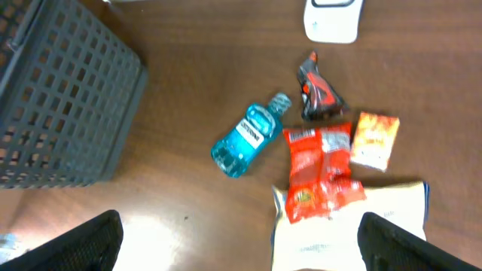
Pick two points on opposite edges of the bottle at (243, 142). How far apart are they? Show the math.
Real size ≈ 17.5 cm
Opposite edges: (221, 168), (286, 95)
Size in pixels = √((286 - 221)² + (168 - 95)²) = 98 px
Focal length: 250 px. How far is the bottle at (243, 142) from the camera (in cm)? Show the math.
Depth = focal length × real size / size in pixels = 250 × 17.5 / 98 = 44.6 cm
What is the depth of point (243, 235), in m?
0.428
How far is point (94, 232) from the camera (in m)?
0.078
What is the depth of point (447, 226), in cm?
31.6
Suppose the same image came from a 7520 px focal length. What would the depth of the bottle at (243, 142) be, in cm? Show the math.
Depth = focal length × real size / size in pixels = 7520 × 17.5 / 98 = 1342.9 cm
